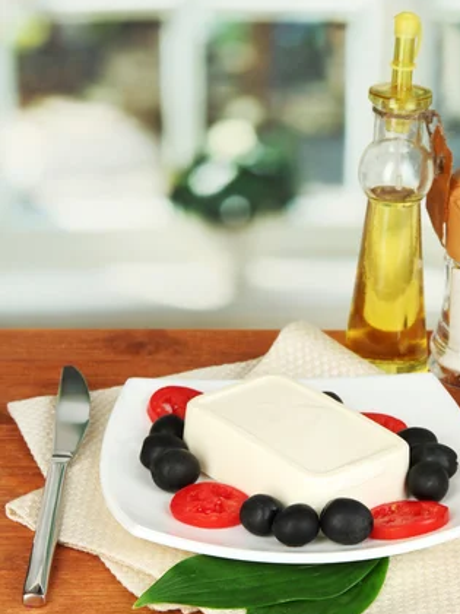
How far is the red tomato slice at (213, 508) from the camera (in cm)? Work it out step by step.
Edges: (171, 500), (246, 500)
True span ≈ 4.2 cm
Apparent span = 246 − 171 = 75 px
Focal length ≈ 1870 px
Distance = focal length × true span / apparent span = 1870 × 4.2 / 75 = 104.7 cm
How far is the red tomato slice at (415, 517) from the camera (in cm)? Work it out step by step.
Edges: (372, 526), (448, 511)
True span ≈ 4.3 cm
Apparent span = √((448 − 372)² + (526 − 511)²) = 77 px
Distance = focal length × true span / apparent span = 1870 × 4.3 / 77 = 104.4 cm
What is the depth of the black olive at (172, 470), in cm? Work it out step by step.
Edges: (150, 470), (200, 470)
True span ≈ 2.9 cm
Apparent span = 200 − 150 = 50 px
Distance = focal length × true span / apparent span = 1870 × 2.9 / 50 = 108.5 cm
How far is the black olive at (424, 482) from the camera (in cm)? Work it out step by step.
Edges: (405, 482), (449, 482)
True span ≈ 2.5 cm
Apparent span = 449 − 405 = 44 px
Distance = focal length × true span / apparent span = 1870 × 2.5 / 44 = 106.2 cm
